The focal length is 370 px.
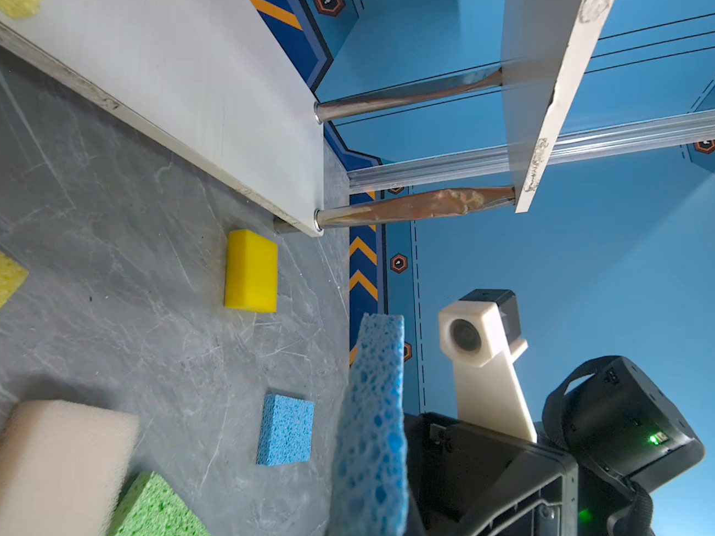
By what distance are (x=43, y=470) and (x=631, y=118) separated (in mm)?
1018

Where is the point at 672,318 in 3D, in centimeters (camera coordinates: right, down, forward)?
(61.8, 9.2, 69.8)

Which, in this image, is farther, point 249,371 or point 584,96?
point 584,96

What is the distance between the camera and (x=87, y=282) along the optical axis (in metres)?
0.28

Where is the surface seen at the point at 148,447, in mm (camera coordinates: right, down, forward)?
(-174, 140, 320)

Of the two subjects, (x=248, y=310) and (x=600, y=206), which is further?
(x=600, y=206)

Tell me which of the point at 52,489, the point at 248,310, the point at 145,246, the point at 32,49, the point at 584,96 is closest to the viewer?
the point at 32,49

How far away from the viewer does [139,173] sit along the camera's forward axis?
328mm

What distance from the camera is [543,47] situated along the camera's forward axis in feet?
0.80

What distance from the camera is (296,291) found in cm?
59.7

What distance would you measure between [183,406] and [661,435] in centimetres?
37.4

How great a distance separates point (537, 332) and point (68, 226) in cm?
78.5

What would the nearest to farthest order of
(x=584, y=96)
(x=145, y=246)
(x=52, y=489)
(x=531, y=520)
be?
(x=531, y=520)
(x=52, y=489)
(x=145, y=246)
(x=584, y=96)

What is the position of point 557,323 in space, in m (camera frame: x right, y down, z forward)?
(0.423, 0.108, 0.761)

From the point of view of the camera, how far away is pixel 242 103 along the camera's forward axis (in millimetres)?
368

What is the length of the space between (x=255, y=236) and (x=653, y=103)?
32.05 inches

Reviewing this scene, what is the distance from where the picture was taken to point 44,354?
0.25m

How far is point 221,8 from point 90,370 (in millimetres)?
311

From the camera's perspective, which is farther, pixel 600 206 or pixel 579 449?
pixel 600 206

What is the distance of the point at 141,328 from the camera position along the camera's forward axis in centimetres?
32.0

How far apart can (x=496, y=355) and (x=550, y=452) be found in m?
0.05

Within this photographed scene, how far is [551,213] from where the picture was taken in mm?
815

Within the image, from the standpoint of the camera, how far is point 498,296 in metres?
0.22
